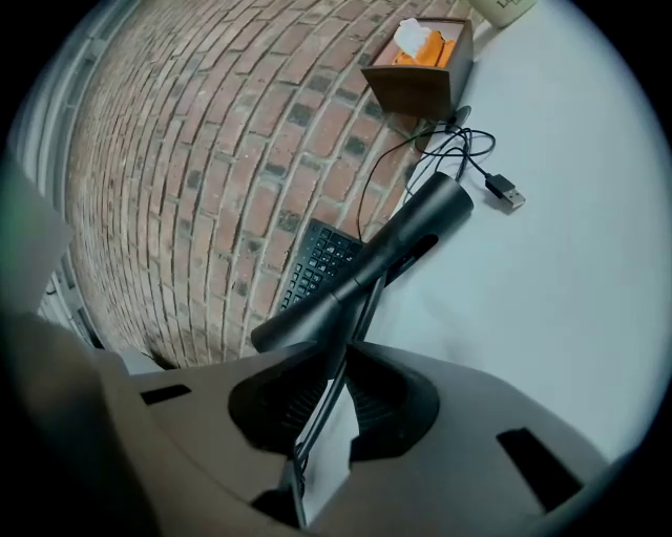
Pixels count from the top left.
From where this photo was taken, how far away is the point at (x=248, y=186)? 0.253 m.
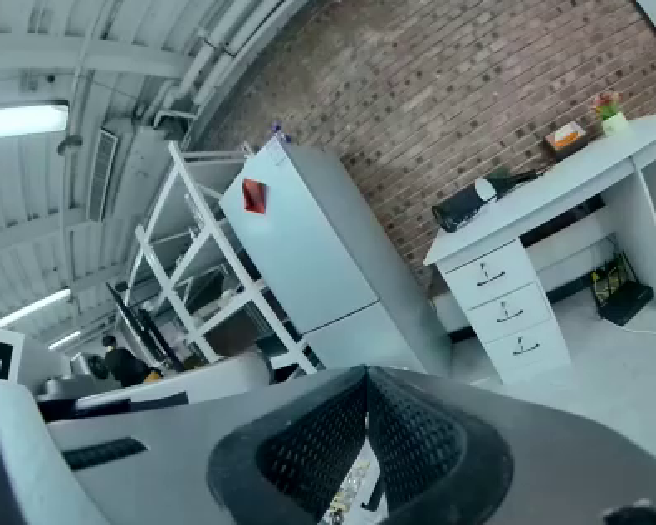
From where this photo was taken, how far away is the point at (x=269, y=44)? 1.462 m.
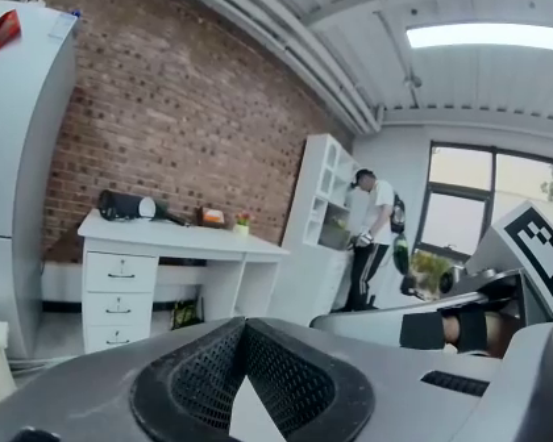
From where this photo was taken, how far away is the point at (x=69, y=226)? 0.802 m.
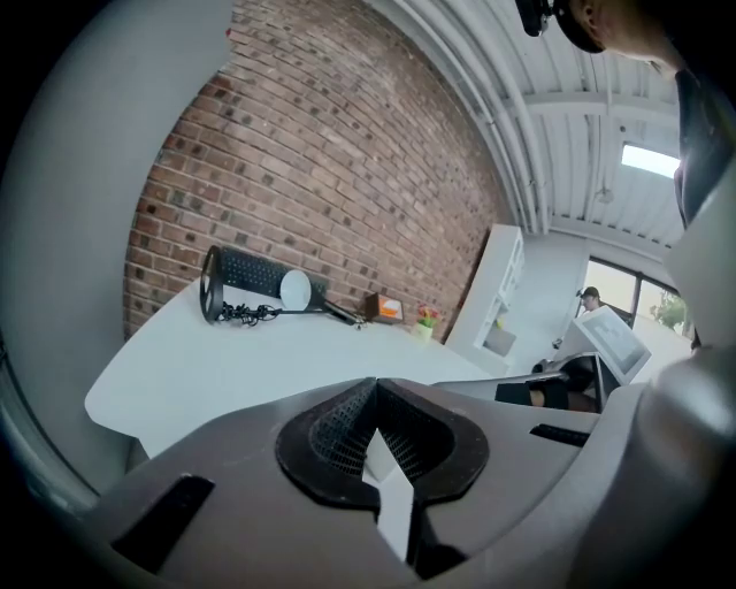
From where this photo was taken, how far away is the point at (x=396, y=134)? 0.688 m.
